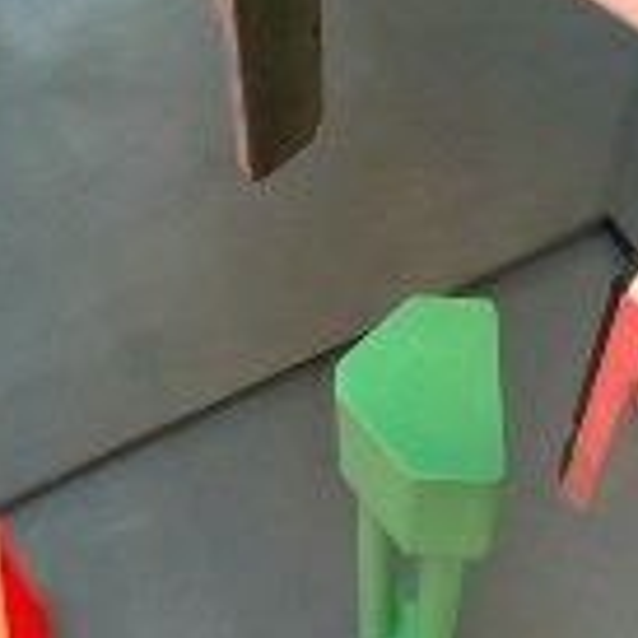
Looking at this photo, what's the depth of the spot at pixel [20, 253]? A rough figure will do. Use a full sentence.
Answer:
From the look of it, the spot at pixel [20, 253] is 32 centimetres from the camera.
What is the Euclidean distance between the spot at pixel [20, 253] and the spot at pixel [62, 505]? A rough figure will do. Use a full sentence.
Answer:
distance from the spot at pixel [20, 253] to the spot at pixel [62, 505] is roughly 8 centimetres
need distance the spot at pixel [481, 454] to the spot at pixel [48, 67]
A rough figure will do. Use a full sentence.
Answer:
The straight-line distance between the spot at pixel [481, 454] and the spot at pixel [48, 67] is 25 centimetres.
